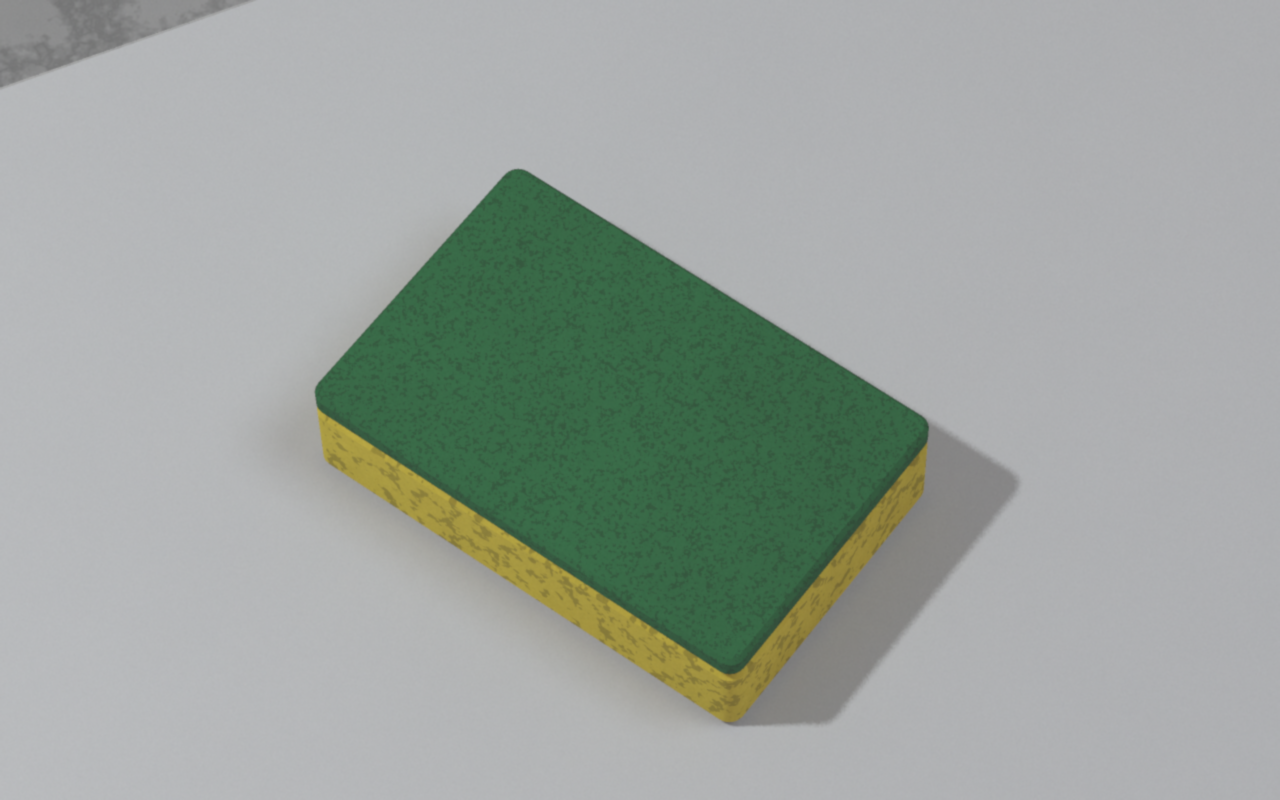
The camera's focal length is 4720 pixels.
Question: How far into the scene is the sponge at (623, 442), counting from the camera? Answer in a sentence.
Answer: The camera is 99 cm from the sponge at (623, 442).

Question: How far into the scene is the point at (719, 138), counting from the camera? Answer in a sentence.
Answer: The camera is 106 cm from the point at (719, 138).

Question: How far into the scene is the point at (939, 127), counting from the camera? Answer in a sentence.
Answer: The camera is 106 cm from the point at (939, 127).

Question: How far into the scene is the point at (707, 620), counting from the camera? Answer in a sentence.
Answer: The camera is 97 cm from the point at (707, 620).

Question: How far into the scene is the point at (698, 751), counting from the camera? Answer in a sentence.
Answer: The camera is 99 cm from the point at (698, 751).

